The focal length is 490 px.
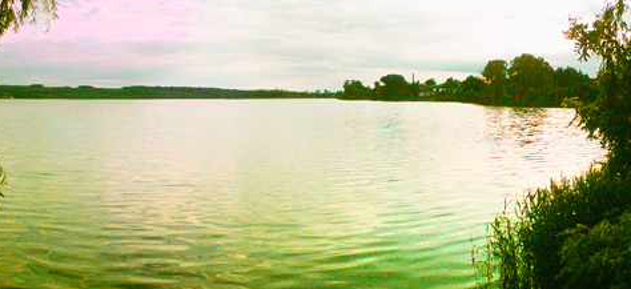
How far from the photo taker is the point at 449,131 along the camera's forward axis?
4373 centimetres

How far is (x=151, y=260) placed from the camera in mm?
9258

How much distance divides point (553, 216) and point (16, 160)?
2328 centimetres

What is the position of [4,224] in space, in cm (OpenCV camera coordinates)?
(-748, 192, 1160)

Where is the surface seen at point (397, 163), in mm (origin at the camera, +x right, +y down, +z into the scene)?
(3905, 895, 23747)

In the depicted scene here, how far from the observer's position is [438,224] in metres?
12.3

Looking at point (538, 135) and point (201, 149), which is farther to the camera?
point (538, 135)

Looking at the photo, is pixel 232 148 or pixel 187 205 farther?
pixel 232 148

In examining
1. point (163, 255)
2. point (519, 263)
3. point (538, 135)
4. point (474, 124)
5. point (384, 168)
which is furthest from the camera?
point (474, 124)

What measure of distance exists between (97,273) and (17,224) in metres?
4.72

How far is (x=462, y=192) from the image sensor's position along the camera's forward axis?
1651 cm

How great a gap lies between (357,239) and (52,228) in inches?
281

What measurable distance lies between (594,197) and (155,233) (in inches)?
352

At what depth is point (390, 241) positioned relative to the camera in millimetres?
10812

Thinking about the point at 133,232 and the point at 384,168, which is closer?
the point at 133,232

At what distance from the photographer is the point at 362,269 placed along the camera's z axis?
899cm

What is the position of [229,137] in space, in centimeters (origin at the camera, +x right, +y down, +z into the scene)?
(-669, -51, 3807)

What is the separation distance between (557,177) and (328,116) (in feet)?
185

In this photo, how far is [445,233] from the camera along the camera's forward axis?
11.5m

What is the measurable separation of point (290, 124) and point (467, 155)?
30.8m

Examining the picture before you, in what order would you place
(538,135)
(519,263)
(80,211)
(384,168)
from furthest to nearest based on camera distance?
(538,135), (384,168), (80,211), (519,263)

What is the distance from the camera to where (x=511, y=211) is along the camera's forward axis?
13705mm

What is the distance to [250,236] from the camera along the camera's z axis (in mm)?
11147
